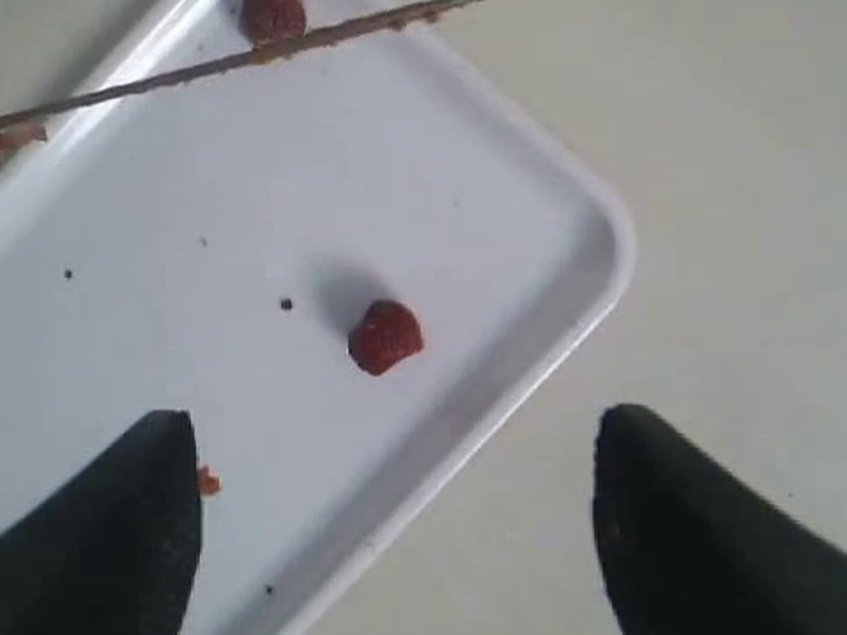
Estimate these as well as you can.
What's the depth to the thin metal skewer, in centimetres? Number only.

32.0

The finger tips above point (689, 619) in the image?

yes

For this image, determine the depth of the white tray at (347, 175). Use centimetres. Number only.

31.9

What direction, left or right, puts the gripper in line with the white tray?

left

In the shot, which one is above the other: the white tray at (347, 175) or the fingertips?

the white tray at (347, 175)

